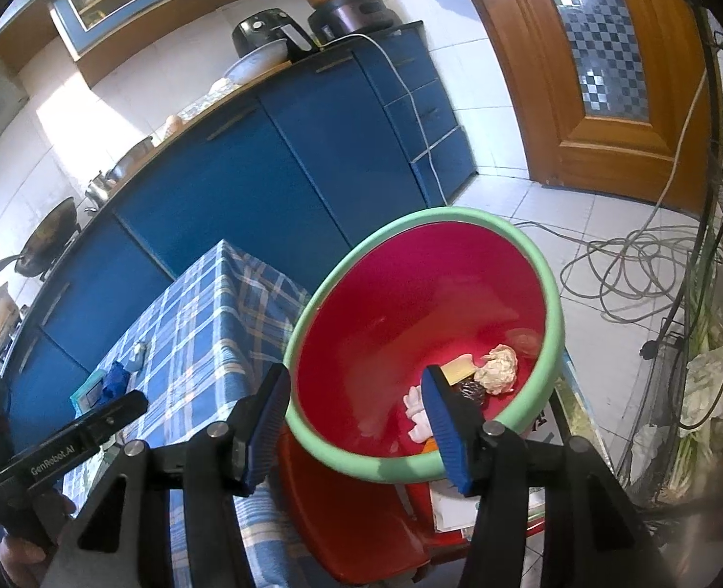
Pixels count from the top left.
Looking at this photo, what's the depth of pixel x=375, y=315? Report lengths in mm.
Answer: 364 mm
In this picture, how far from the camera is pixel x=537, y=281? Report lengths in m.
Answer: 0.200 m
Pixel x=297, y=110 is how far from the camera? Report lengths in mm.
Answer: 725 mm
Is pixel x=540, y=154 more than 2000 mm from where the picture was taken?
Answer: No
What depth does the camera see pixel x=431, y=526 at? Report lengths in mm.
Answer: 300 mm
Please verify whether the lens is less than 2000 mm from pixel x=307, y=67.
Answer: Yes
